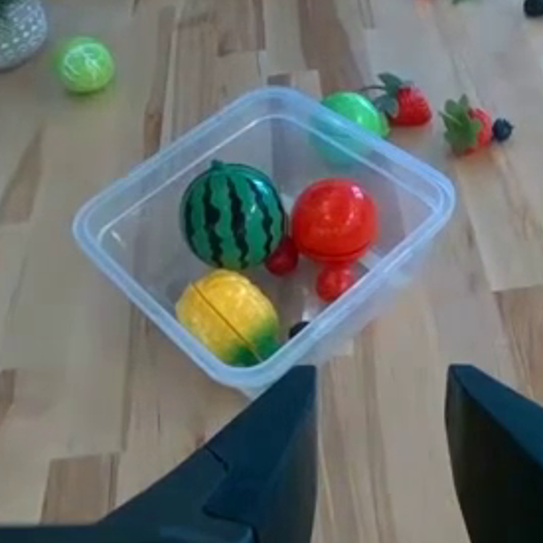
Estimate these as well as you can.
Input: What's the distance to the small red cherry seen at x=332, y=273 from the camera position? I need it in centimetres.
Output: around 38.8cm
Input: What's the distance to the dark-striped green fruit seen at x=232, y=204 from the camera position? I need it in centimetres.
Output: around 36.9cm
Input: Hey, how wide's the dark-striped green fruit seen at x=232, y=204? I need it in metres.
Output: around 0.061m
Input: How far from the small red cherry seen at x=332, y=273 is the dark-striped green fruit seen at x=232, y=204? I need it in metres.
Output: around 0.073m
